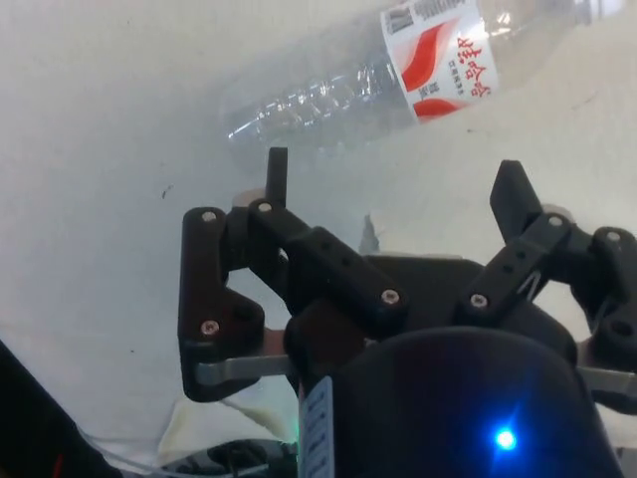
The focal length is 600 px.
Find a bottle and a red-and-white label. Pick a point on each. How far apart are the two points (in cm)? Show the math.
Bottle: at (405, 65), depth ~ 31.8 cm
Red-and-white label: at (436, 40), depth ~ 31.2 cm
Difference across the image ~ 1.8 cm
Depth difference = 31.8 - 31.2 = 0.6 cm
Total distance = sqrt(difference across the image**2 + depth difference**2) = sqrt(1.8**2 + 0.6**2) = 1.9 cm
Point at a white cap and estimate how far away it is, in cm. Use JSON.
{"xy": [598, 14], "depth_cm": 31.5}
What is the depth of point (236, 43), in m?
0.375
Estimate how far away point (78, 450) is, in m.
0.993
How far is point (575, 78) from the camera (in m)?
0.390
